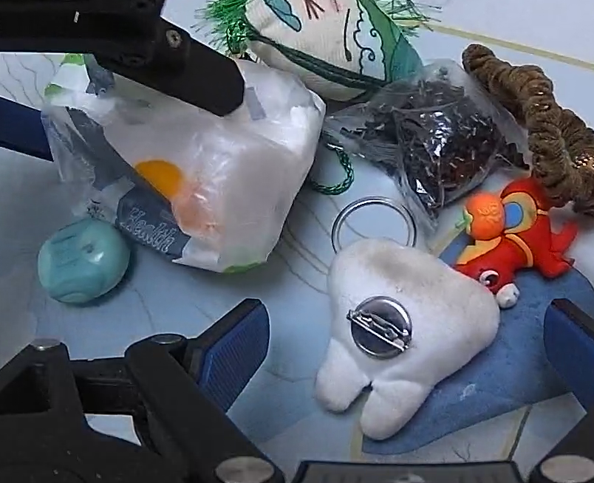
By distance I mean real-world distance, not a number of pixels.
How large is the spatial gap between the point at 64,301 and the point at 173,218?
0.221 feet

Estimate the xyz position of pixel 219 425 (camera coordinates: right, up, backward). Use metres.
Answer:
(-0.011, -0.025, -0.072)

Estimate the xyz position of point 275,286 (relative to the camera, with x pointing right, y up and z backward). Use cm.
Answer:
(-0.8, -1.6, -19.5)

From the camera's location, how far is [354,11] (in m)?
0.190

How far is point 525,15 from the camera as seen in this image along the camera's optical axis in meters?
0.222

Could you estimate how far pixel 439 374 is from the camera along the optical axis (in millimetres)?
155

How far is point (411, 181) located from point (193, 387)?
0.121 meters

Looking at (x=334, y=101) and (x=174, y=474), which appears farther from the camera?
(x=334, y=101)

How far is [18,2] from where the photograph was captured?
0.354 feet

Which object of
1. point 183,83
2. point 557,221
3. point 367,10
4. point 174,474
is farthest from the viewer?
point 367,10

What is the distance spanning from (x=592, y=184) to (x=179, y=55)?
0.426ft

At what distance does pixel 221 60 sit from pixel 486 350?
0.122 metres

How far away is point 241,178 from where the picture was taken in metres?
0.161

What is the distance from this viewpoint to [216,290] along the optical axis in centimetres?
20.0

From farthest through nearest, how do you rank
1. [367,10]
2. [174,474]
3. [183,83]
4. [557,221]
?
1. [367,10]
2. [557,221]
3. [183,83]
4. [174,474]

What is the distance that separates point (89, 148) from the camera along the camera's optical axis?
0.176 meters

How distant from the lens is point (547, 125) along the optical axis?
14.9 centimetres

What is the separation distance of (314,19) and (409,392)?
0.426ft

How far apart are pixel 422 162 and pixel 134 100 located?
94 millimetres

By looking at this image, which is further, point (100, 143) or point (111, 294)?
point (111, 294)

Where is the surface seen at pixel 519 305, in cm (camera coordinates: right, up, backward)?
(7.3, -2.2, -17.2)

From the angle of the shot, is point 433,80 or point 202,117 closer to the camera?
point 202,117

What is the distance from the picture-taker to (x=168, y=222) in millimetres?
175
